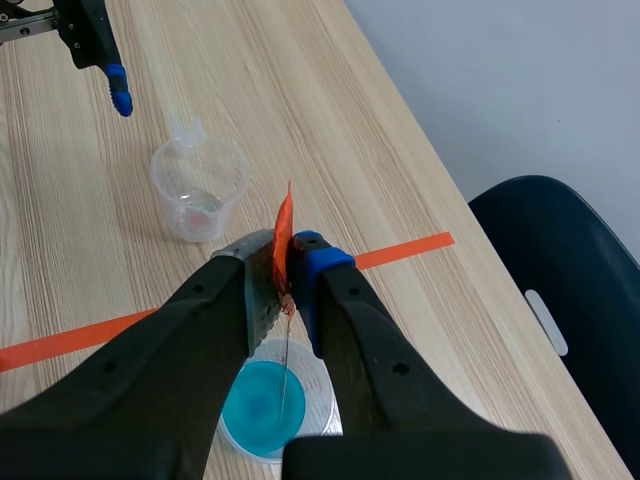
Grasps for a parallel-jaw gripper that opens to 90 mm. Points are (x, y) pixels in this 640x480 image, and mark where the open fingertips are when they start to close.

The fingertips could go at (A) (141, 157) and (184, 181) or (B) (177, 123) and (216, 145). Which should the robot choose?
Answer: A

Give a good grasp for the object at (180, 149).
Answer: [[208, 200], [256, 226]]

